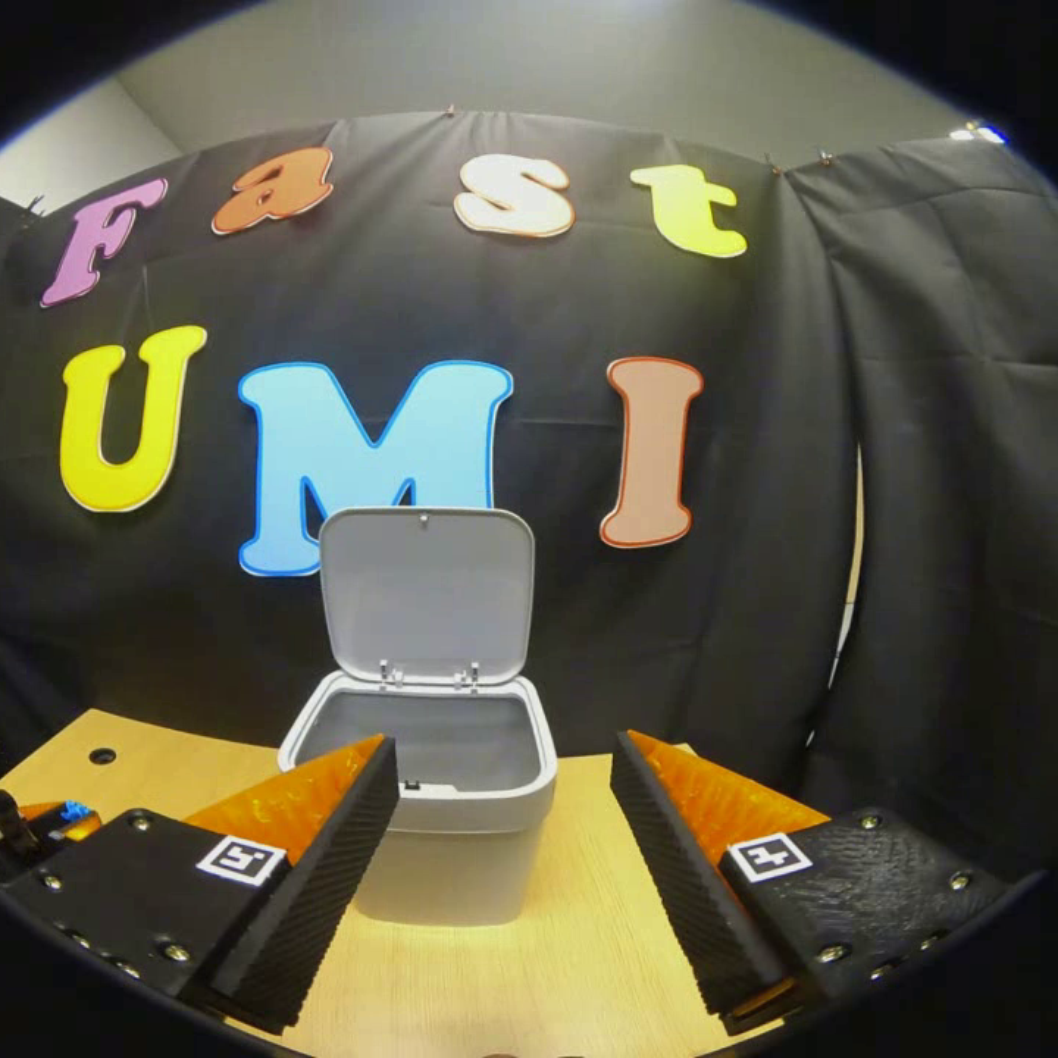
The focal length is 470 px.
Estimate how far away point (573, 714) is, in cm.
67.8
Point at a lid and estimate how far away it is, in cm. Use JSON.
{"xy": [423, 570], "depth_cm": 39.4}
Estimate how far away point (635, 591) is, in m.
0.646
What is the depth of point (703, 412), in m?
0.595
